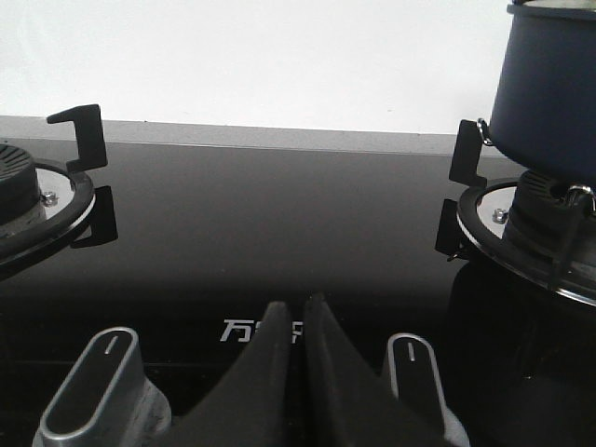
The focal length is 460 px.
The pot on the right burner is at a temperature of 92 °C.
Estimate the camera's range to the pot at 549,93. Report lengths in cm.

24.3 centimetres, roughly.

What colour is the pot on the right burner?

Dark blue

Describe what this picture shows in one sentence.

A glossy black gas stove with a burner on each side, a dark blue pot on the right burner, two knobs at the front and a dark gripper reaching in from the bottom.

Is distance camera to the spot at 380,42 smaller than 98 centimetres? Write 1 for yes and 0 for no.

1

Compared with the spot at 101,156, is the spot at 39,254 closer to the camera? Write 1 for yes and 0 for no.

1

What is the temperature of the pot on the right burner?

92 °C

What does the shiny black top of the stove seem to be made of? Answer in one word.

Glass

